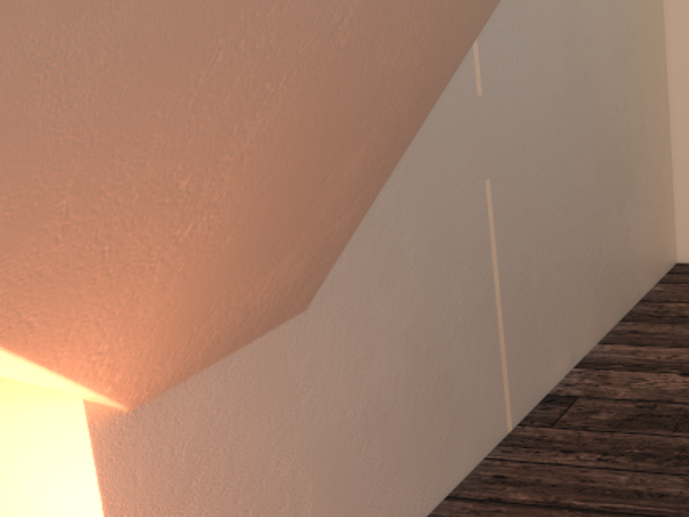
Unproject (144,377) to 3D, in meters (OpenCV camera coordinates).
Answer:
(-0.26, 0.16, 1.93)

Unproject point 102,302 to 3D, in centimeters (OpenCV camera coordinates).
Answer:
(-27, 5, 161)

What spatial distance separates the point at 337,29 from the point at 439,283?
133cm

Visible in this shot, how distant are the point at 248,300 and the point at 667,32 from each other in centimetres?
271

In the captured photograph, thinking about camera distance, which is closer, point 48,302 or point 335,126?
point 48,302

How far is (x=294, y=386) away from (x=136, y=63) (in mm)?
1179

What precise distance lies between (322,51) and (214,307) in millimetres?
481

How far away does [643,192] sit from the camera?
423cm

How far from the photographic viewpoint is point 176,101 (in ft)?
4.58

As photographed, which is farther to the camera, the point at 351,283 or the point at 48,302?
the point at 351,283

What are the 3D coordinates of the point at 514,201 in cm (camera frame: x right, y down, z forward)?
(39, -13, 326)

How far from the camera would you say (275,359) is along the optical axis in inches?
91.6

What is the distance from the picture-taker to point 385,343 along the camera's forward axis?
2682 millimetres

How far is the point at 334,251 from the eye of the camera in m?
2.29

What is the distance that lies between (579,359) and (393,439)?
1.13m

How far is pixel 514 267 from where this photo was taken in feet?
10.7

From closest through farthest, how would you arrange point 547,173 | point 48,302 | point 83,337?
point 48,302 → point 83,337 → point 547,173

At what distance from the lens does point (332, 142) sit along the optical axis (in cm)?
189

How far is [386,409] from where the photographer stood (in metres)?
2.70

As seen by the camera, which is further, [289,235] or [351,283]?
[351,283]

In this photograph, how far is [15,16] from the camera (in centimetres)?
107

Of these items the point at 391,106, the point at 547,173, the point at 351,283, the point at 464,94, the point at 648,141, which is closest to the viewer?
the point at 391,106

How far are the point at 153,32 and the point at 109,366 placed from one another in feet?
2.07
